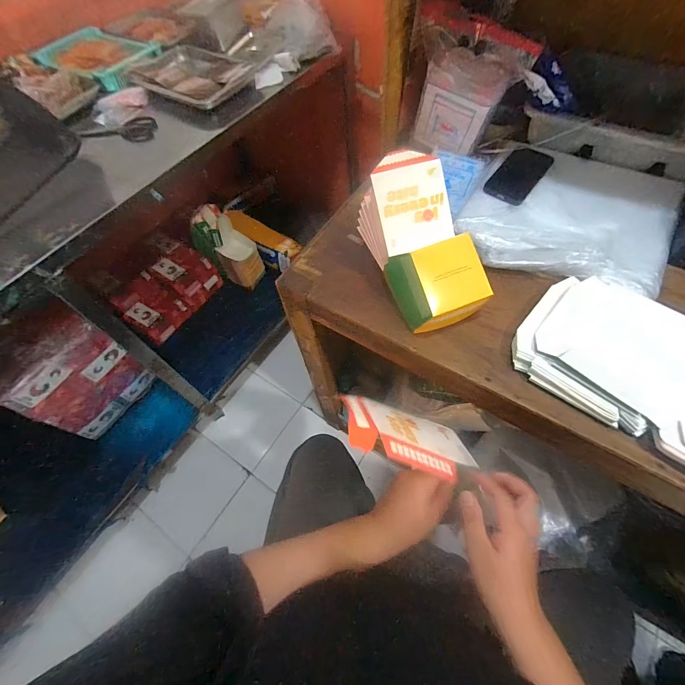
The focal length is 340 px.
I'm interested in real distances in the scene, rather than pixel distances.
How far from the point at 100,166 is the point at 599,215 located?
0.90 m

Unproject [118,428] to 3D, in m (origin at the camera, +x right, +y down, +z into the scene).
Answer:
(-0.731, 0.282, 1.094)

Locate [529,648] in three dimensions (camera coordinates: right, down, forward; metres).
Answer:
(0.160, 0.263, 0.289)

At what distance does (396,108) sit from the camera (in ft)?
1.95

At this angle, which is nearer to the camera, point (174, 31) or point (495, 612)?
point (495, 612)

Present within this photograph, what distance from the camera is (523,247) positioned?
509 millimetres

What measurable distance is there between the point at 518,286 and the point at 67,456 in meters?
1.31

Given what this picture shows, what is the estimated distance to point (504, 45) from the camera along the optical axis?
0.51 meters

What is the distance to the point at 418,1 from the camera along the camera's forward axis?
1.581 feet

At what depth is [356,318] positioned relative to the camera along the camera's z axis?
507 millimetres

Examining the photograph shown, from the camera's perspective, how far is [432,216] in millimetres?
458

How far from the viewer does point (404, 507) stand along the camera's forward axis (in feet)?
1.25

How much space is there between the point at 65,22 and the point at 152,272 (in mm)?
634

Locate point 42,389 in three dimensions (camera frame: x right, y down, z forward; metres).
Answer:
(-0.765, 0.120, 0.854)

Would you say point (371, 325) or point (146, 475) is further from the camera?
point (146, 475)

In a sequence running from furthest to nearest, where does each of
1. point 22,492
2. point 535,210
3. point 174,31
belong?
1. point 22,492
2. point 174,31
3. point 535,210

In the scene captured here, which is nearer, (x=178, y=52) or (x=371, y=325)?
(x=371, y=325)

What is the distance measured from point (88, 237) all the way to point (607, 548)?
1.23 metres

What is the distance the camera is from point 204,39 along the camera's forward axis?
816mm

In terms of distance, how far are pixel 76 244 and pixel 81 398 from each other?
0.57 meters

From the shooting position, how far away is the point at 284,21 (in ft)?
2.68

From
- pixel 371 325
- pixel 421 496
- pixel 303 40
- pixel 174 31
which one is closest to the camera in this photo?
pixel 421 496

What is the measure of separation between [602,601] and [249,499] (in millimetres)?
940
